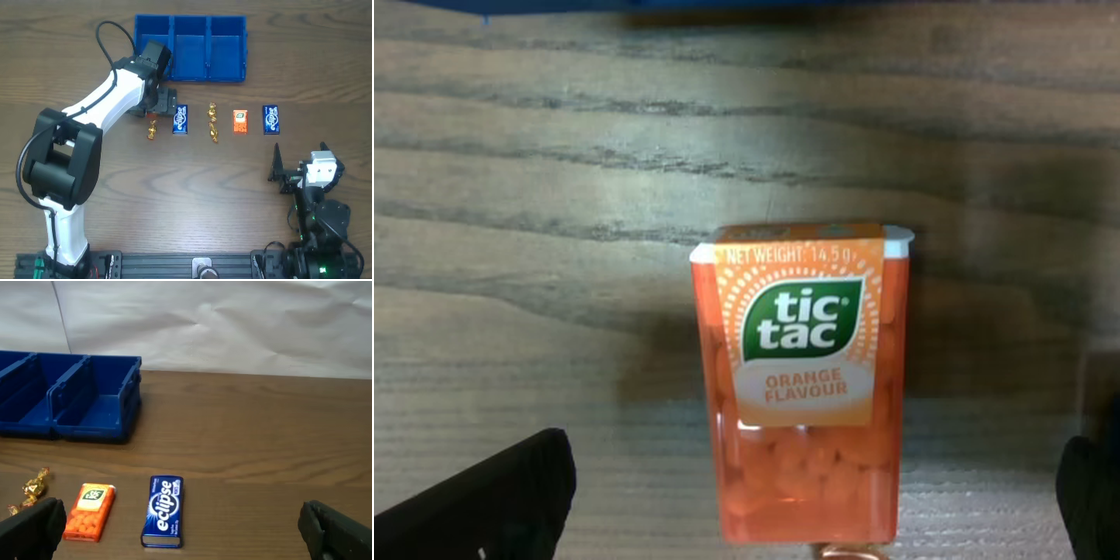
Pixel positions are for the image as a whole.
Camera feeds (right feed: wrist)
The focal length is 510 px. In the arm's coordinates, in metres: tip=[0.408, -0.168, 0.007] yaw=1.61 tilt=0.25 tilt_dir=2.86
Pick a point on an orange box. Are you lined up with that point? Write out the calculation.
Orange box: at (801, 375)
Going straight down, the gripper lands at: (806, 465)
Offset right in the picture ~ -0.001 m
Offset up in the picture ~ 0.019 m
Picture right, in the arm's axes = (cos(yaw), sin(yaw)) = (cos(1.61), sin(1.61)) = (-0.039, 0.999)
Picture up, in the arm's axes = (-sin(yaw), cos(yaw)) = (-0.999, -0.039)
Move = offset right * picture right + offset up * picture up = -0.001 * (-0.039, 0.999) + 0.019 * (-0.999, -0.039) = (-0.019, -0.002) m
Goal = tip + move = (0.408, -0.168) + (-0.019, -0.002) = (0.389, -0.170) m
Distance to move = sqrt((-0.019)**2 + (-0.002)**2) = 0.019 m
Lined up (within 0.02 m)? 0.019 < 0.02, so yes
